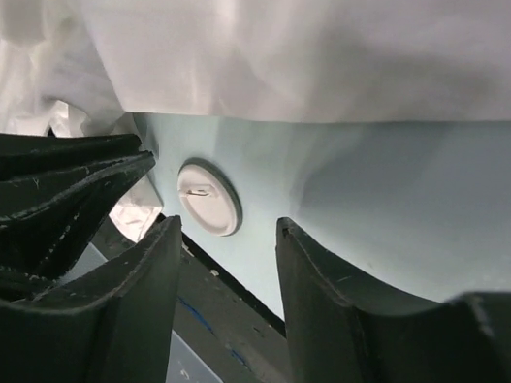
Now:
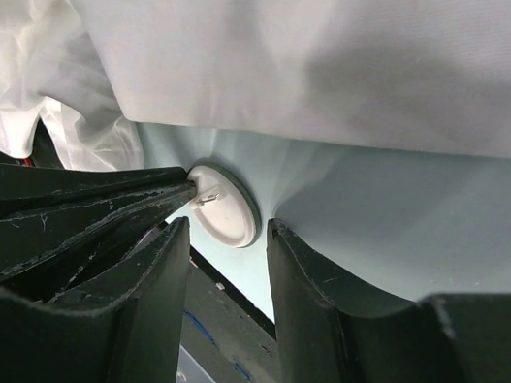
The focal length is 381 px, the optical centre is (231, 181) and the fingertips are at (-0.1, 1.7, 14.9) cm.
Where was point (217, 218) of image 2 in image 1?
[204, 210]
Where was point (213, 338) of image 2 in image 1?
[211, 327]
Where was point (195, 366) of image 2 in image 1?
[196, 360]
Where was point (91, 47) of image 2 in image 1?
[96, 56]
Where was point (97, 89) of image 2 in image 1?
[101, 93]
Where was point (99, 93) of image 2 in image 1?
[103, 96]
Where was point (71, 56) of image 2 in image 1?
[78, 66]
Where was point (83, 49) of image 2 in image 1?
[89, 59]
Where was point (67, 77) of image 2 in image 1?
[75, 83]
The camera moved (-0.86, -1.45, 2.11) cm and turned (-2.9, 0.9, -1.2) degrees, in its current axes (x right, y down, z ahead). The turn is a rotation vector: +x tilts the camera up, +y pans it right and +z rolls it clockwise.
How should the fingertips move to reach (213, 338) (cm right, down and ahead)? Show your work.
In image 1: (211, 327)
Lens distortion: small
Corrected for the turn = (211, 327) rotated by (2.9, -0.9, 1.2) degrees = (203, 305)
Disparity in y = 305 − 338 = -33 px
Pixels from centre = 305 − 181 = 124 px
Depth = (focal length × move down − pixels from centre × move ahead) / disparity = (381 × (-1.45) − 124 × 2.11) / (-33) = (-552.45 − 261.64) / (-33) = -814.09 / (-33) = 24.7 cm
Right of the camera = (x − centre x) × depth / focal length = (213 − 231) × 24.7 / 381 = -1.2 cm
Down from the camera = (y − centre y) × depth / focal length = (338 − 181) × 24.7 / 381 = 10.2 cm
From the fingertips = (right, down, depth) − fingertips = (-1.2, 10.2, 24.7) − (-0.1, 1.7, 14.9) = (-1.1, 8.5, 9.8) cm
Is that point where the fingertips would close? no
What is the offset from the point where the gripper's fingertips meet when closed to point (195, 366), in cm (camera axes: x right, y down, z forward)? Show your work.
In image 1: (196, 360)
Lens distortion: small
Corrected for the turn = (196, 360) rotated by (2.9, -0.9, 1.2) degrees = (187, 336)
Disparity in y = 336 − 366 = -30 px
Pixels from centre = 336 − 181 = 155 px
Depth = (focal length × move down − pixels from centre × move ahead) / disparity = (381 × (-1.45) − 155 × 2.11) / (-30) = (-552.45 − 327.05) / (-30) = -879.5 / (-30) = 29.3 cm
Right of the camera = (x − centre x) × depth / focal length = (195 − 231) × 29.3 / 381 = -2.8 cm
Down from the camera = (y − centre y) × depth / focal length = (366 − 181) × 29.3 / 381 = 14.2 cm
From the fingertips = (right, down, depth) − fingertips = (-2.8, 14.2, 29.3) − (-0.1, 1.7, 14.9) = (-2.7, 12.5, 14.4) cm
Is that point where the fingertips would close? no
